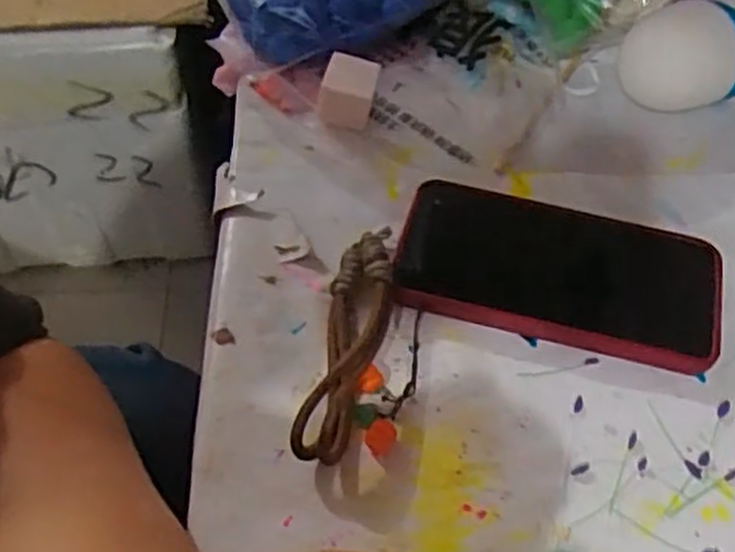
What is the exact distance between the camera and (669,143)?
1.606 ft

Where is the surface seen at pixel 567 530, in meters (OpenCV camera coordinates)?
(0.085, 0.109, 0.328)

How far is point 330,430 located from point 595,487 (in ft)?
0.393

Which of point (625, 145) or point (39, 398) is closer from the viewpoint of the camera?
point (39, 398)

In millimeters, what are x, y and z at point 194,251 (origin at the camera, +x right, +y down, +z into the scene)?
(-228, -32, 1056)

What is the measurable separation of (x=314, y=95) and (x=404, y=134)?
0.214 feet

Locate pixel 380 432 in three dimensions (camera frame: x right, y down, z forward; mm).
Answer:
(6, 70, 349)

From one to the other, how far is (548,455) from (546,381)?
3.9 cm

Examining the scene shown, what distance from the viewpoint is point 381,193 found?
44.6 centimetres

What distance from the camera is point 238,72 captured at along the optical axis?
1.634 ft

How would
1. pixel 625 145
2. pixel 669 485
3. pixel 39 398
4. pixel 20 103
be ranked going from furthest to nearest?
1. pixel 20 103
2. pixel 625 145
3. pixel 669 485
4. pixel 39 398

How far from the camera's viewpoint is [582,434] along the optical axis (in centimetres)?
35.6

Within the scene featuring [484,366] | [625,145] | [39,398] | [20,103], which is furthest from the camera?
[20,103]

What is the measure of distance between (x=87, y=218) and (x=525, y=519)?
811mm

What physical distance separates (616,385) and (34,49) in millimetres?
673

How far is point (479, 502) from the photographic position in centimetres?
33.5

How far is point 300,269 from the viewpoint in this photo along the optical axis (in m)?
0.408

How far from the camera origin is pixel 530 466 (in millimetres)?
345

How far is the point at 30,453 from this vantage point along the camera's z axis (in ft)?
0.906

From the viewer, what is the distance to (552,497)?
336mm

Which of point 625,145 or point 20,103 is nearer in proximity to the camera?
point 625,145

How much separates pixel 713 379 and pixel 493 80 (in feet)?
0.783

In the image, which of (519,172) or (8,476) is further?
(519,172)
